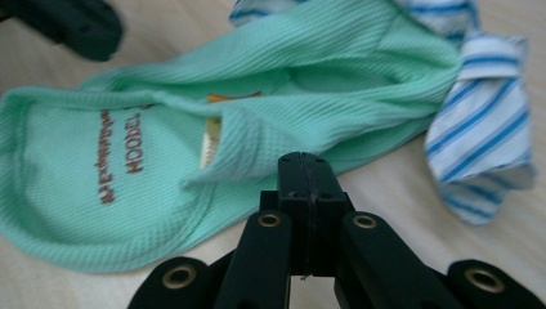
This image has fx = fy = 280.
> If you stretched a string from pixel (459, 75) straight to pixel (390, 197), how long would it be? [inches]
Around 2.5 in
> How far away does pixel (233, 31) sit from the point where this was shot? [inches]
Around 6.2 in
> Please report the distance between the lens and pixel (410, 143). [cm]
Around 15.3 cm
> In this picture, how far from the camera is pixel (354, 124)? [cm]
Around 11.2 cm
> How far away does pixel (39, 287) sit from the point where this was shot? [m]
Around 0.138 m
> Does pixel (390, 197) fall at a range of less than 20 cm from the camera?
Yes
